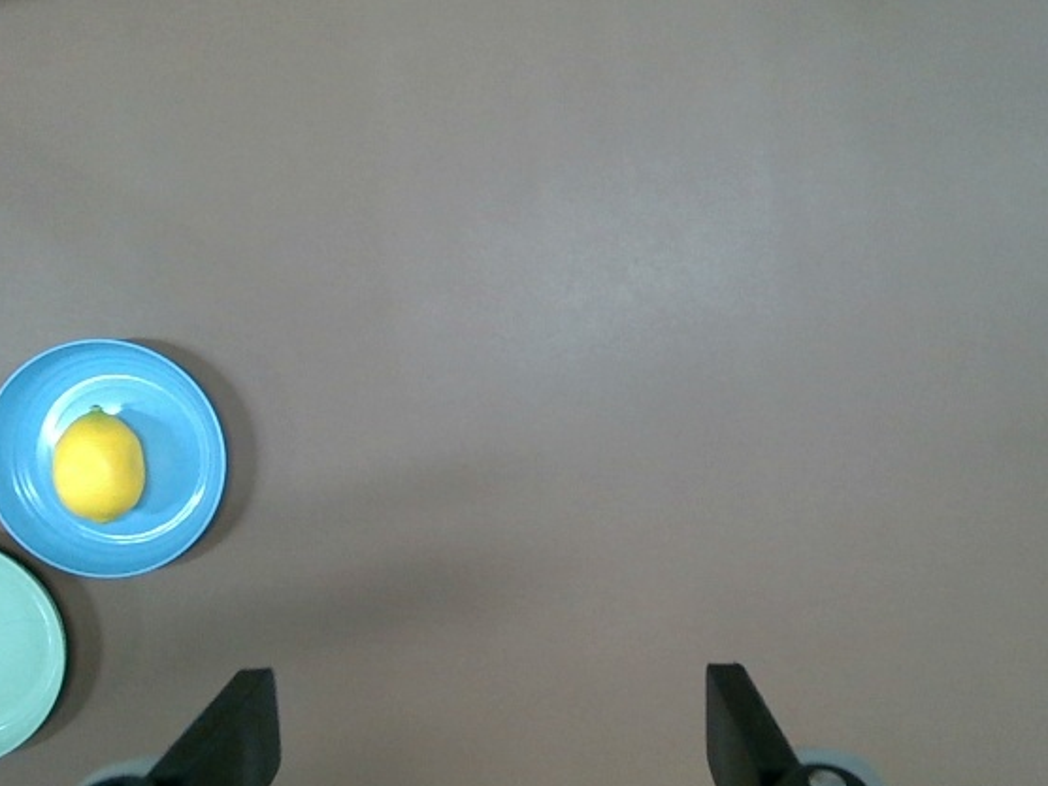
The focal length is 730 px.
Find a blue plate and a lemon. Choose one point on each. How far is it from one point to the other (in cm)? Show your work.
Blue plate: at (119, 377), depth ≈ 60.4 cm
Lemon: at (98, 477), depth ≈ 56.0 cm
Difference in the image plane ≈ 8.0 cm
Depth difference = 60.4 − 56.0 = 4.4 cm
Straight-line distance = √(difference in the image plane² + depth difference²) = √(8.0² + 4.4²) = 9.1 cm
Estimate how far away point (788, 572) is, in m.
0.642
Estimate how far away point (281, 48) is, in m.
0.597
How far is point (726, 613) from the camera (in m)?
0.643
